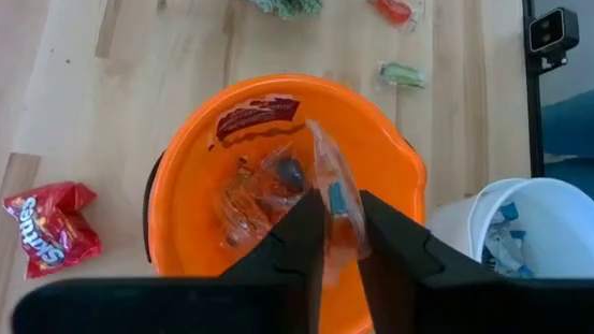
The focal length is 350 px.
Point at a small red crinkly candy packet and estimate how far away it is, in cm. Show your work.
Pixel: (60, 241)
Edges: (45, 186), (70, 265)
Size in the image = sqrt((70 - 45)^2 + (265 - 186)^2) = 83 px
Real size ≈ 6.5 cm
Distance from the camera = focal length * real size / size in the image = 350 * 6.5 / 83 = 27.4 cm
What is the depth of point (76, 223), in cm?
26.9
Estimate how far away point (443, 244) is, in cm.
7.0
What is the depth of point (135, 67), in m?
0.324
